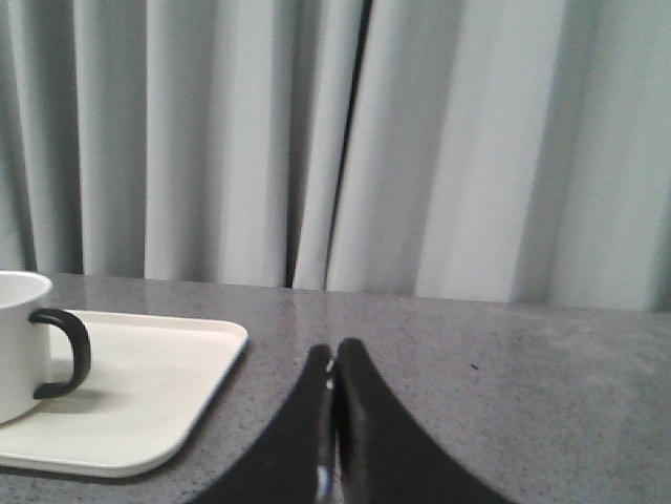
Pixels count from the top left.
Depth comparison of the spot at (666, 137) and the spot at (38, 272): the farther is the spot at (38, 272).
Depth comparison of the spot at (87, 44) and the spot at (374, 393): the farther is the spot at (87, 44).
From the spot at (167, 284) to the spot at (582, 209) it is 20.6 inches.
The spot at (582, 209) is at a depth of 24.8 inches.
